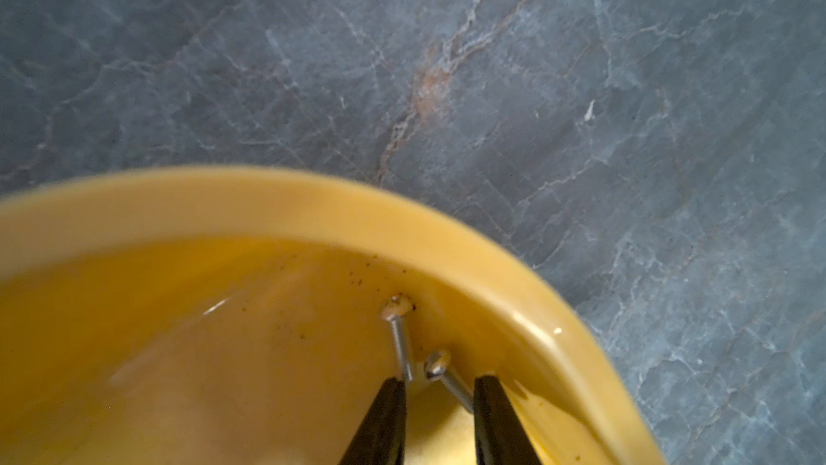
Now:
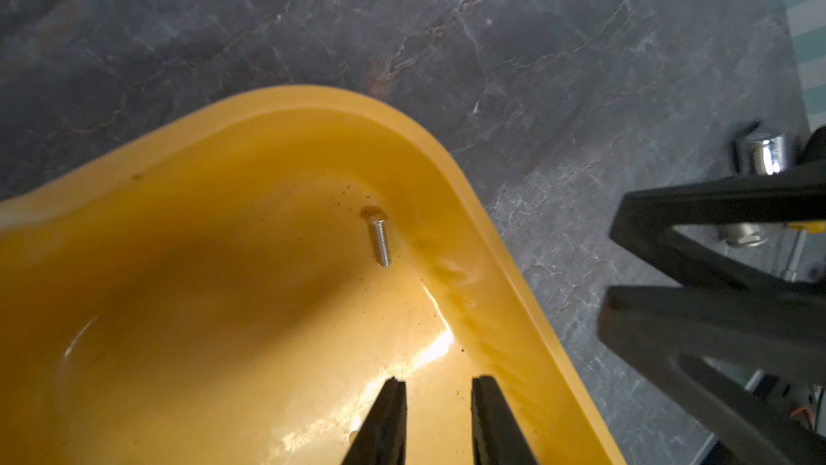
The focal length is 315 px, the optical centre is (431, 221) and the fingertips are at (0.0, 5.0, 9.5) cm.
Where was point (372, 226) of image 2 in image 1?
[394, 323]
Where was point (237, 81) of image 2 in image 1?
[212, 88]
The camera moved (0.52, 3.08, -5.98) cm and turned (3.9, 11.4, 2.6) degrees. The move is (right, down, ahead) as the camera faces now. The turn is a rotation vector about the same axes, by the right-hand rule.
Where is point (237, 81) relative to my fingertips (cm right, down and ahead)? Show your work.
Same point in image 1: (212, 88)
Lens distortion: small
Corrected for the turn = (212, 88) rotated by (-3.9, -11.4, -2.6) degrees = (104, 104)
Disparity in x = 104 - 237 = -133 px
Pixels from centre = 104 - 431 = -327 px
Depth = (focal length * move right - pixels from centre * move ahead) / disparity = (315 * 0.52 - (-327) * (-5.98)) / (-133) = (163.8 - 1955.46) / (-133) = -1791.66 / (-133) = 13.5 cm
Right of the camera ~ -8.4 cm
Down from the camera ~ -5.7 cm
From the fingertips = (right, down, depth) - fingertips = (-8.4, -5.7, 13.5) - (0.0, 5.0, 9.5) = (-8.4, -10.7, 4.0) cm
Between the fingers? no
